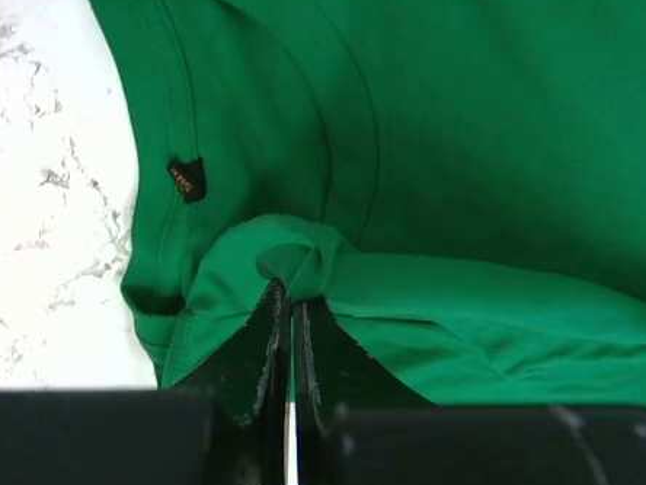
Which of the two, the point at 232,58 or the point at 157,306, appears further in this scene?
the point at 157,306

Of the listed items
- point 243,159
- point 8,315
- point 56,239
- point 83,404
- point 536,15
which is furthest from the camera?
point 8,315

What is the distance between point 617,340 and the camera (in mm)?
234

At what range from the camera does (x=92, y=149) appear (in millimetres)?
224

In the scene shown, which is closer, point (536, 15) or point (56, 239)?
point (536, 15)

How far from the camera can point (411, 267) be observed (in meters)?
0.20

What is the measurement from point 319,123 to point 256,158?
2.8 cm

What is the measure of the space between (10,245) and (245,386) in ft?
0.70

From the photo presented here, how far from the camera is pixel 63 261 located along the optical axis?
0.831 feet

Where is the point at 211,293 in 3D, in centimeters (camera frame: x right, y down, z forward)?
(-4.4, 2.0, 22.5)

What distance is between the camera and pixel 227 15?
0.19 metres

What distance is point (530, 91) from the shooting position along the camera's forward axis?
0.696 feet

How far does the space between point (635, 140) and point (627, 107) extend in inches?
0.57

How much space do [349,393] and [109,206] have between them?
0.19 meters

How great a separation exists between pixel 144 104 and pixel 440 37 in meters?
0.11

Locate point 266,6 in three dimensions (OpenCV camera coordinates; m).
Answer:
(-0.019, -0.080, 0.189)

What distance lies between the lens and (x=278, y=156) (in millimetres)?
222

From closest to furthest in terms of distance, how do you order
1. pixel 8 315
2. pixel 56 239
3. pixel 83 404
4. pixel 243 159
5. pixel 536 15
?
pixel 83 404
pixel 536 15
pixel 243 159
pixel 56 239
pixel 8 315

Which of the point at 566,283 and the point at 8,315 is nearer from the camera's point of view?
the point at 566,283

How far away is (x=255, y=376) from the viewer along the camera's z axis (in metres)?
0.08

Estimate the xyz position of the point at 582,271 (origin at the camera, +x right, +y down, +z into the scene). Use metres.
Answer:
(0.113, 0.013, 0.254)

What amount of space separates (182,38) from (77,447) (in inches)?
7.40

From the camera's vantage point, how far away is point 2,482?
0.100ft
